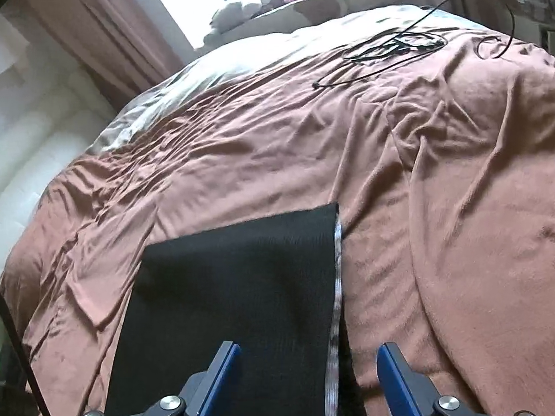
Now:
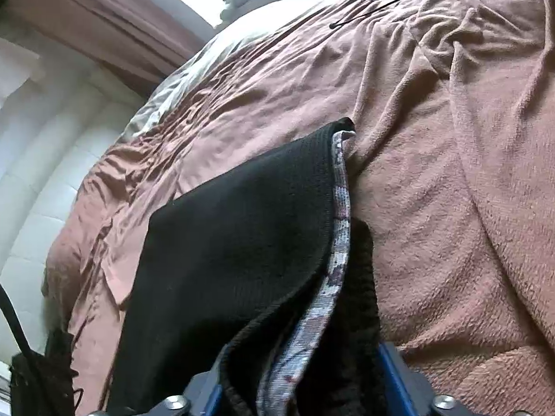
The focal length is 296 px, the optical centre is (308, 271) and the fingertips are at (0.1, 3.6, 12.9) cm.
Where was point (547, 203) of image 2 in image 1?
[467, 283]
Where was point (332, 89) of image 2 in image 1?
[313, 161]
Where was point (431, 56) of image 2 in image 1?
[400, 147]
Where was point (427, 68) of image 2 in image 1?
[395, 159]
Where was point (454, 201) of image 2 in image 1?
[402, 277]
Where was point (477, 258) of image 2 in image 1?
[414, 318]
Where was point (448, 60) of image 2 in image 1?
[414, 154]
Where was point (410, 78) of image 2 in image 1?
[381, 169]
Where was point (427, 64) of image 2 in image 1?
[396, 155]
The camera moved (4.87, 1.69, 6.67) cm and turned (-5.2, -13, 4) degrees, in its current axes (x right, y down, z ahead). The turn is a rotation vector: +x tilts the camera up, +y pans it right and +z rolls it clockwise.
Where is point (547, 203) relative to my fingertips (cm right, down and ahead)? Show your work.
Same point in image 1: (467, 283)
Lens distortion: too large to triangulate
Estimated depth ~ 11.1 cm
Right of the camera ~ 12.3 cm
Down from the camera ~ -3.5 cm
Offset = (right, down, depth) - fingertips = (12.3, -3.5, 11.1) - (0.1, 3.6, 12.9) = (12.2, -7.1, -1.8) cm
Is that point where the fingertips would close? no
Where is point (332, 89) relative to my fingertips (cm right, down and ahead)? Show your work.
Same point in image 1: (313, 161)
Lens distortion: too large to triangulate
Estimated depth ~ 26.3 cm
Right of the camera ~ 2.5 cm
Down from the camera ~ -18.8 cm
Offset = (right, down, depth) - fingertips = (2.5, -18.8, 26.3) - (0.1, 3.6, 12.9) = (2.4, -22.4, 13.4) cm
Is that point where the fingertips would close? no
